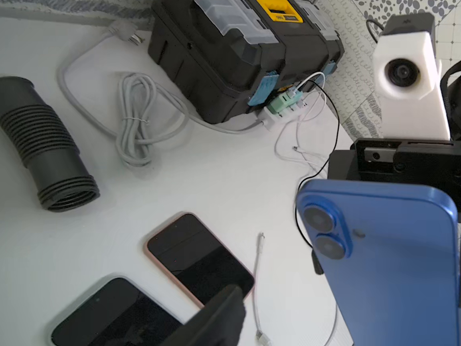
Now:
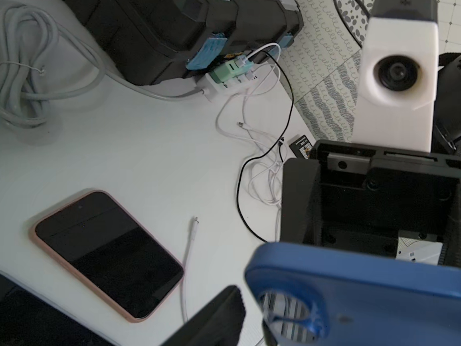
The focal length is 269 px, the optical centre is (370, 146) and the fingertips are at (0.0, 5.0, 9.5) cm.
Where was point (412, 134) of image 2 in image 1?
[429, 124]
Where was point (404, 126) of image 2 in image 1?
[421, 118]
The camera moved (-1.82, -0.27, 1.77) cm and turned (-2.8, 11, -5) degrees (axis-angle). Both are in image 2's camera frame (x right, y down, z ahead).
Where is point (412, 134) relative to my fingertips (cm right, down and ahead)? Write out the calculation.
Same point in image 1: (429, 124)
Lens distortion: small
Corrected for the turn = (429, 124) rotated by (2.8, -11, 5) degrees = (379, 114)
Disparity in x = 379 − 412 = -33 px
Pixels from centre = 379 − 370 = 9 px
Depth = (focal length × move right − pixels from centre × move ahead) ÷ disparity = (269 × (-1.82) − 9 × 1.77) ÷ (-33) = (-489.58 − 15.93) ÷ (-33) = -505.51 ÷ (-33) = 15.3 cm
Right of the camera = (x − centre x) × depth ÷ focal length = (412 − 370) × 15.3 ÷ 269 = 2.4 cm
Down from the camera = (y − centre y) × depth ÷ focal length = (134 − 146) × 15.3 ÷ 269 = -0.7 cm
From the fingertips = (right, down, depth) − fingertips = (2.4, -0.7, 15.3) − (0.0, 5.0, 9.5) = (2.4, -5.7, 5.8) cm
If I closed now, would that point be between the fingertips? no
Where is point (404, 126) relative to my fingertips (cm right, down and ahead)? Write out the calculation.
Same point in image 1: (421, 118)
Lens distortion: small
Corrected for the turn = (421, 118) rotated by (2.8, -11, 5) degrees = (372, 108)
Disparity in x = 372 − 404 = -32 px
Pixels from centre = 372 − 370 = 2 px
Depth = (focal length × move right − pixels from centre × move ahead) ÷ disparity = (269 × (-1.82) − 2 × 1.77) ÷ (-32) = (-489.58 − 3.54) ÷ (-32) = -493.12 ÷ (-32) = 15.4 cm
Right of the camera = (x − centre x) × depth ÷ focal length = (404 − 370) × 15.4 ÷ 269 = 1.9 cm
Down from the camera = (y − centre y) × depth ÷ focal length = (126 − 146) × 15.4 ÷ 269 = -1.1 cm
From the fingertips = (right, down, depth) − fingertips = (1.9, -1.1, 15.4) − (0.0, 5.0, 9.5) = (1.9, -6.1, 5.9) cm
If I closed now, would that point be between the fingertips? no
